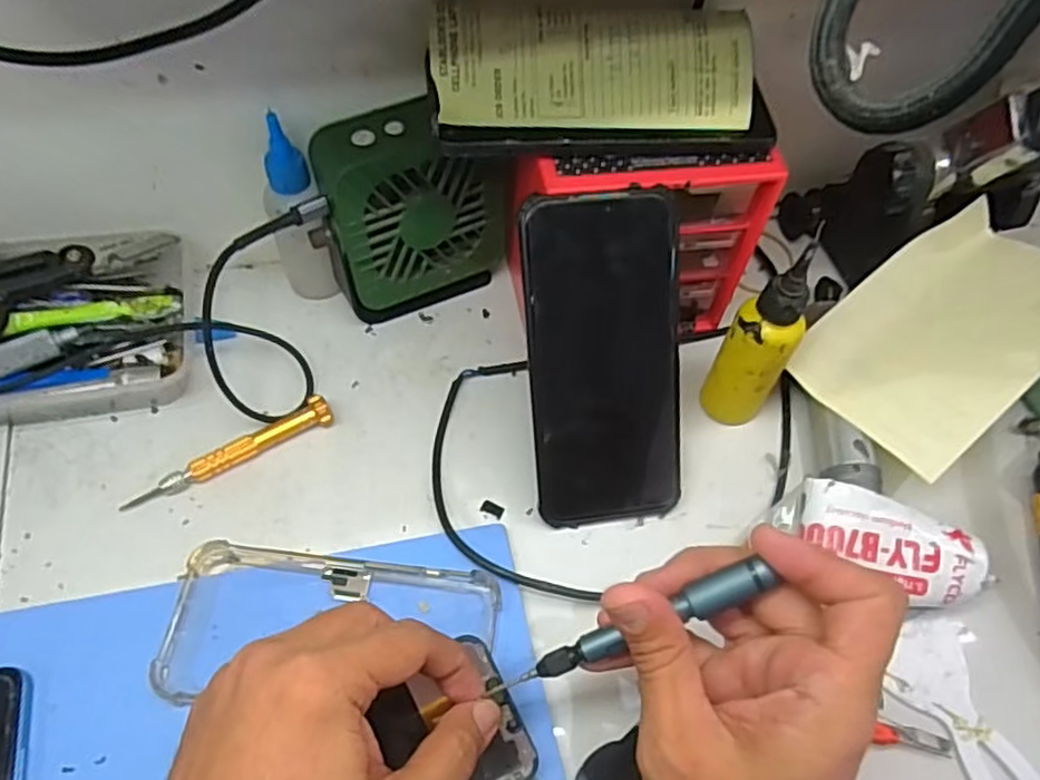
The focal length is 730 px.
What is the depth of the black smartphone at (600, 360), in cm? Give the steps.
Opposite edges: (595, 194), (615, 522)
Actual size parallel to the image plane ~ 16.7 cm
Apparent size = sqrt((615 - 595)**2 + (522 - 194)**2) = 329 px
Depth = focal length * actual size / apparent size = 730 * 16.7 / 329 = 37.1 cm
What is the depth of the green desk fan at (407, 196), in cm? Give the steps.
Opposite edges: (383, 106), (442, 302)
Actual size parallel to the image plane ~ 11.7 cm
Apparent size = sqrt((442 - 383)**2 + (302 - 106)**2) = 205 px
Depth = focal length * actual size / apparent size = 730 * 11.7 / 205 = 41.7 cm
